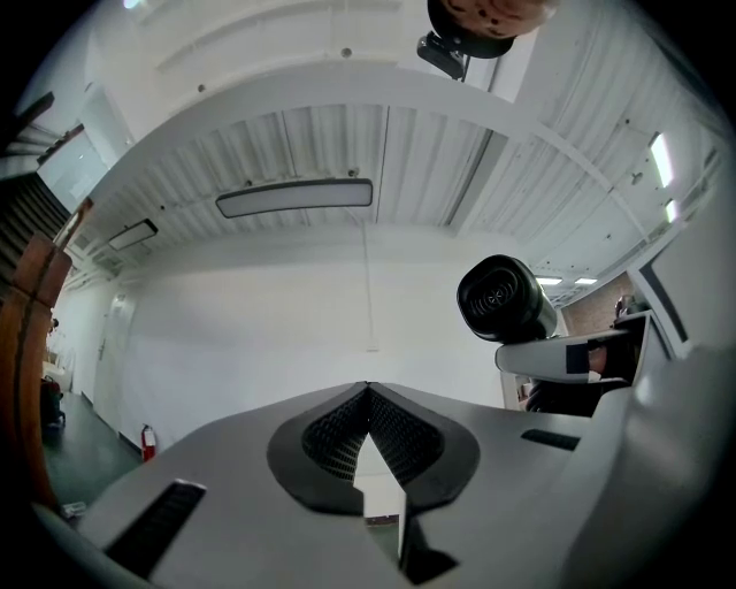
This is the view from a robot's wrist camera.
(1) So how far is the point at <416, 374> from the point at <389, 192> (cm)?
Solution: I get 152.0 centimeters.
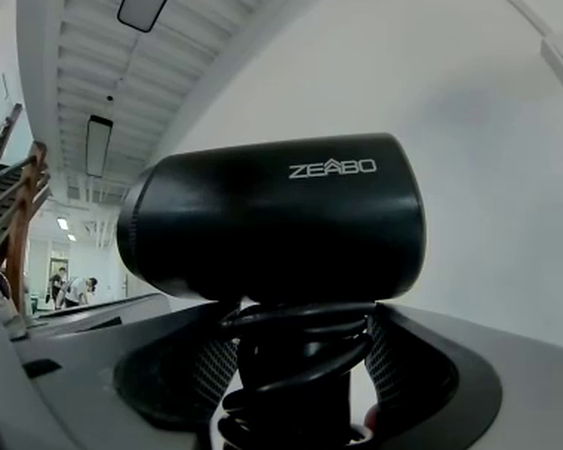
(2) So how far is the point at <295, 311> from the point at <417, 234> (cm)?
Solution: I get 5.9 centimeters.
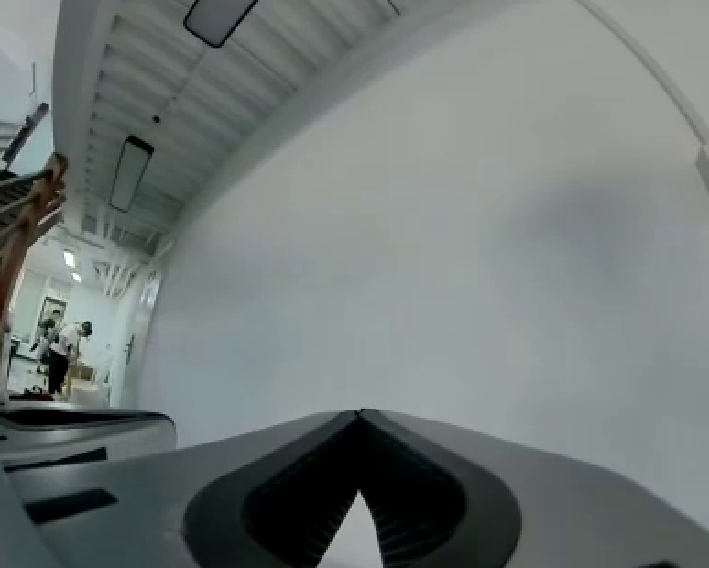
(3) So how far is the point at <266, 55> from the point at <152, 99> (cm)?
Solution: I get 91.8 centimeters.
